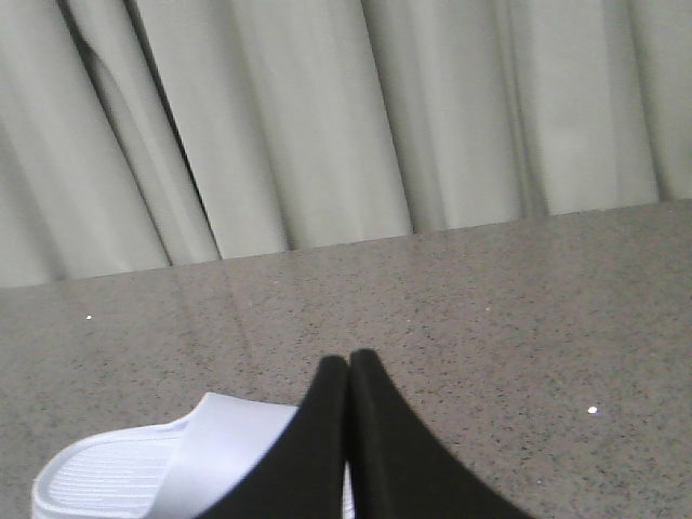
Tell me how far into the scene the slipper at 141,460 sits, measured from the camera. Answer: The depth is 14.1in.
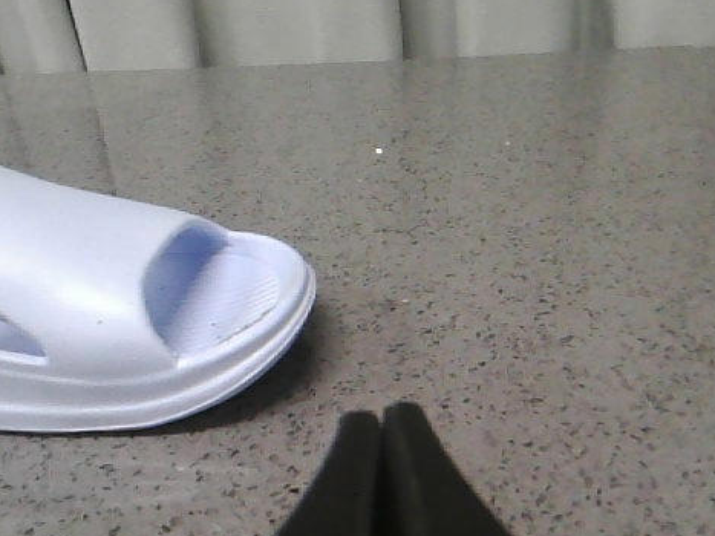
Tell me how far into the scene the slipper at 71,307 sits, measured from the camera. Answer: The depth is 8.6in.
